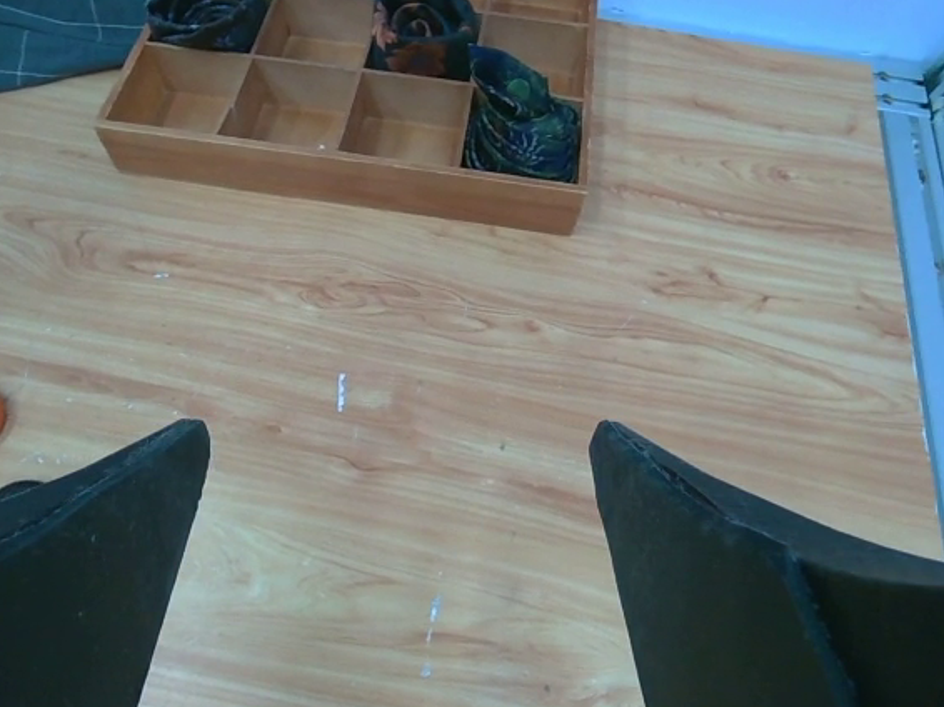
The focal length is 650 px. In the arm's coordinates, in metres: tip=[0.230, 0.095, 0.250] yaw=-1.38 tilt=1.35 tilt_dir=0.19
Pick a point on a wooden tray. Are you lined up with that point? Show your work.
Wooden tray: pixel (291, 120)
Where the gripper would land if lowered straight down: (399, 589)
Gap right in the picture ≈ -0.093 m
Gap up in the picture ≈ 0.352 m
Picture right, in the arm's axes = (cos(yaw), sin(yaw)) = (cos(-1.38), sin(-1.38)) = (0.190, -0.982)
Picture up, in the arm's axes = (-sin(yaw), cos(yaw)) = (0.982, 0.190)
Move = gap right × picture right + gap up × picture up = -0.093 × (0.190, -0.982) + 0.352 × (0.982, 0.190) = (0.328, 0.158) m
Goal = tip + move = (0.230, 0.095) + (0.328, 0.158) = (0.558, 0.253) m
Length of the move = √(0.328² + 0.158²) = 0.364 m
Lined up (within 0.02 m)? 0.364 ≥ 0.02, so no
